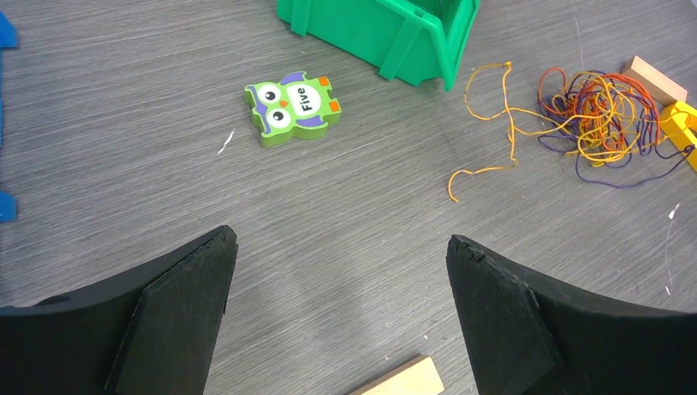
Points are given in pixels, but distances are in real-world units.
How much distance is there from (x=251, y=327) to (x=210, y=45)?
0.769ft

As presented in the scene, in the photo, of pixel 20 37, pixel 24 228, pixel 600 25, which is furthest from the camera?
pixel 600 25

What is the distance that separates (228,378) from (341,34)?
11.21 inches

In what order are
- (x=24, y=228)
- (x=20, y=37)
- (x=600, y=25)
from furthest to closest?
(x=600, y=25) > (x=20, y=37) > (x=24, y=228)

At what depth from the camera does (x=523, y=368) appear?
86 millimetres

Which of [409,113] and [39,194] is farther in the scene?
[409,113]

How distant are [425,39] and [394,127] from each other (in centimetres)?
7.7

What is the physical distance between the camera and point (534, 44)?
399 millimetres

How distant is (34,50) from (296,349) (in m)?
0.298

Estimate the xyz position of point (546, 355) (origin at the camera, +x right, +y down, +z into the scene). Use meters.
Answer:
(0.043, 0.034, 0.076)

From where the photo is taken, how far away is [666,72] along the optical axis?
43.9 centimetres

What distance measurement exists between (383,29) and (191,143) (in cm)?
18.1

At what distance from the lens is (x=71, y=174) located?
246mm

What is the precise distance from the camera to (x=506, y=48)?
387 mm

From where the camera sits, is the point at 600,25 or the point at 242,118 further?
the point at 600,25

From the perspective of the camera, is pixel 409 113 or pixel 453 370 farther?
pixel 409 113

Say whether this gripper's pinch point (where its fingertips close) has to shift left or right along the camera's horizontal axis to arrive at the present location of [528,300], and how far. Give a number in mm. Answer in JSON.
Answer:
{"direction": "right", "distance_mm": 46}

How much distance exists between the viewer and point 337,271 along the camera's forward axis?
26.7 centimetres

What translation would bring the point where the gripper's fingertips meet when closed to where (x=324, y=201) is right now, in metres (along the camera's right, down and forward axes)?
(-0.016, -0.016, 0.133)

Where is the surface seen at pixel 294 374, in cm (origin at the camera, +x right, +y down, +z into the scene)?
(-3.6, 11.9, 23.8)

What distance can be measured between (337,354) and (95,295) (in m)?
0.198

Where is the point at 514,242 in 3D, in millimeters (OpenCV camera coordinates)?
(145, 39, 310)

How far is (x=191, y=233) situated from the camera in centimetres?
25.2

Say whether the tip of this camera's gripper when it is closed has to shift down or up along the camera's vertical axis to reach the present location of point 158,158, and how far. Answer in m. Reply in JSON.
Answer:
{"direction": "up", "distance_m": 0.048}

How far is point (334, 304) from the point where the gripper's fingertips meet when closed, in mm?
125

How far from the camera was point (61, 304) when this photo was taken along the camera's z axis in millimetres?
71

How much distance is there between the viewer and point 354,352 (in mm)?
251
